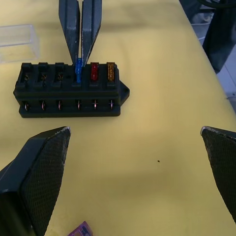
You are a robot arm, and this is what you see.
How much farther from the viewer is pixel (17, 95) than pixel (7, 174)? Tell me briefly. Just about 11 centimeters.
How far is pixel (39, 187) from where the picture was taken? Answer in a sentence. I'd estimate 7 centimeters.
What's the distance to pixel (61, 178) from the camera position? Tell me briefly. About 9 centimeters.
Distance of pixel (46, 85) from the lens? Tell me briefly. About 17 centimeters.
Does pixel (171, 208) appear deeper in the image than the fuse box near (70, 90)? nope
